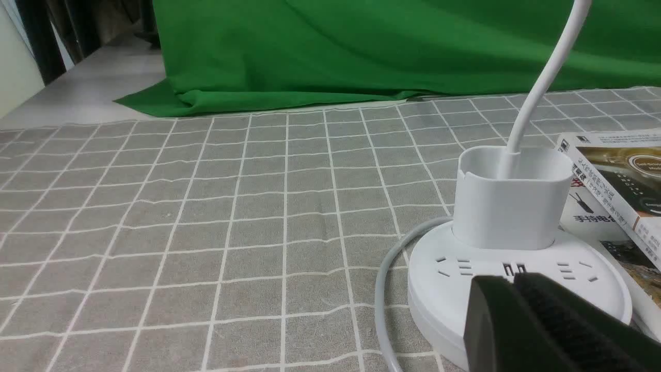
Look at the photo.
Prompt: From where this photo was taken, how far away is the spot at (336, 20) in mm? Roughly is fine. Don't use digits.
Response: Five hundred eighty-two millimetres.

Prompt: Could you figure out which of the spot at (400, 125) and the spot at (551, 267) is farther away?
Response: The spot at (400, 125).

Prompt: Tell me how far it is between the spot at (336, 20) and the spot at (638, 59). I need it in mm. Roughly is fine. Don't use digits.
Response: Four hundred one millimetres.

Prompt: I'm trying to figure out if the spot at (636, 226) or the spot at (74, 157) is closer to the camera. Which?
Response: The spot at (636, 226).

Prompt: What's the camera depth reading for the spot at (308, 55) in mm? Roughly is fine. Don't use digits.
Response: Six hundred ten millimetres.

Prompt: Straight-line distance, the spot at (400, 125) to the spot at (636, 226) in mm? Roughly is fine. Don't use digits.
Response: Two hundred eighty-eight millimetres.

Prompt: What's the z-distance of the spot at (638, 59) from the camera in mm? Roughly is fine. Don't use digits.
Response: Six hundred eighteen millimetres.

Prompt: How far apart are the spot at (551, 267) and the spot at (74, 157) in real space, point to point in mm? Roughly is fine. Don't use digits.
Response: Five hundred millimetres.

